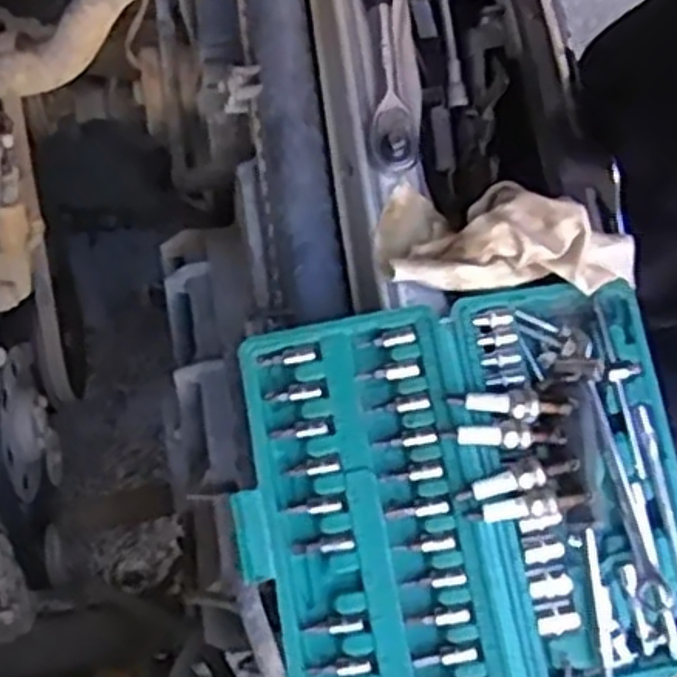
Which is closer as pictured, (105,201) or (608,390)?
(608,390)

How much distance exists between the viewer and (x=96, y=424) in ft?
4.988

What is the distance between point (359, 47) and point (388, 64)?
0.032m

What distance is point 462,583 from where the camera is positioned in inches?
21.88

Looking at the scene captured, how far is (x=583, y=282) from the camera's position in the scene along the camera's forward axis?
1.924 feet

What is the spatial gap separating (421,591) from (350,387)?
125 mm

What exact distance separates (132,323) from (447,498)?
42.51 inches

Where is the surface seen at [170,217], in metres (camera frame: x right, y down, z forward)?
(-0.283, -0.205, 1.562)

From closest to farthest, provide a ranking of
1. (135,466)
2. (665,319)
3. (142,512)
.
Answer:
(665,319), (142,512), (135,466)

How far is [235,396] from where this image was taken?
0.647 m

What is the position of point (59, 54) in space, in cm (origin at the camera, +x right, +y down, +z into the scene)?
(-21.7, -22.1, 71.0)

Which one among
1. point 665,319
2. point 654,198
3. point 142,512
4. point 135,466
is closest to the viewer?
point 654,198

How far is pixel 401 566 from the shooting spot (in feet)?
1.839

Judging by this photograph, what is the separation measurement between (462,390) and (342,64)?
24.3 cm

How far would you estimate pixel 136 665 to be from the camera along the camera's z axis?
42.37 inches

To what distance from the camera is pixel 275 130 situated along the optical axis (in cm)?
64.6

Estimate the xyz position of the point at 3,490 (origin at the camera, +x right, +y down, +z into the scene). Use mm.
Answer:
(-296, 135, 825)

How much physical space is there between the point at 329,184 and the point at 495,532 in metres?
0.253

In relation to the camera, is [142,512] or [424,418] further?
[142,512]

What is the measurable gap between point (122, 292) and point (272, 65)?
0.946 metres

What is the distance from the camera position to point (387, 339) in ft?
1.899

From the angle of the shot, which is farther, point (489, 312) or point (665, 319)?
point (665, 319)

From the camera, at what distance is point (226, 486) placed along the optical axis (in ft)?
2.105
